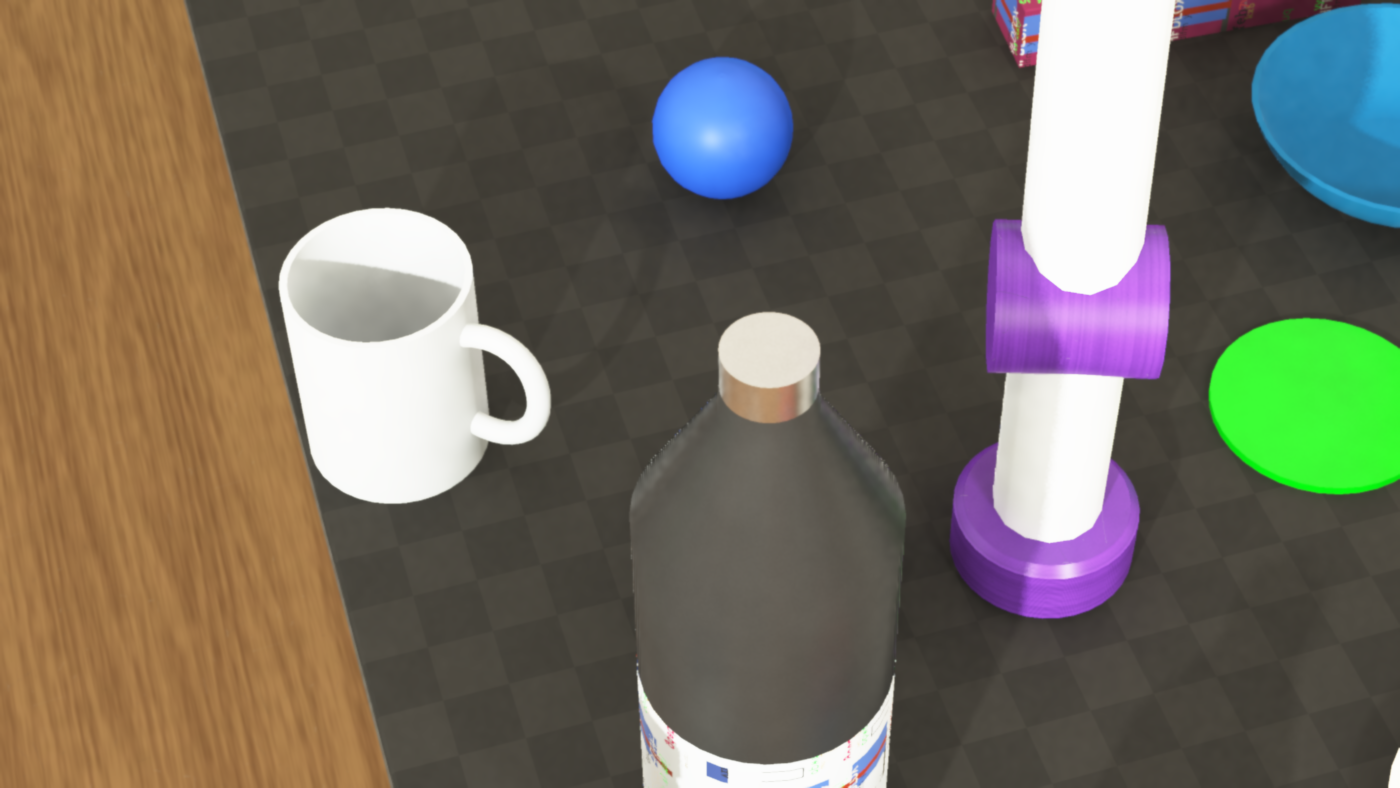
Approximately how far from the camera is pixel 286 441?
7.703ft

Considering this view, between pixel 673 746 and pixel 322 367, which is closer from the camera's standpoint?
pixel 673 746

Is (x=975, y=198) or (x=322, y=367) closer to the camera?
(x=322, y=367)

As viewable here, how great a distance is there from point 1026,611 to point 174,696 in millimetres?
1244

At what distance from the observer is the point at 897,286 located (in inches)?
47.54

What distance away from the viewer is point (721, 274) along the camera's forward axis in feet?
3.983

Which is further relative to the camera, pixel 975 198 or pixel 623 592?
pixel 975 198

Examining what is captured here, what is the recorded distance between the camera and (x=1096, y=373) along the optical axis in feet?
3.208

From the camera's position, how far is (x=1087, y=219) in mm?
937

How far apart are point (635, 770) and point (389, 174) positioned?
14.35 inches

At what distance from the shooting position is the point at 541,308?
120.1 centimetres

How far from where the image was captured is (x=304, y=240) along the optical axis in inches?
42.96

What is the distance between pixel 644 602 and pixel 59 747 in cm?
142.1

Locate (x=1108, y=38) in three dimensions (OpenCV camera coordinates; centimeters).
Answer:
(14.0, -12.2, 89.0)

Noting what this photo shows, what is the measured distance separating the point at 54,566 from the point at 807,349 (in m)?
1.615

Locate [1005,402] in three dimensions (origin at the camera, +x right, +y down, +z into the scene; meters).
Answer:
(0.121, 0.003, 1.030)

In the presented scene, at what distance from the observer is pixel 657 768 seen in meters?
0.894
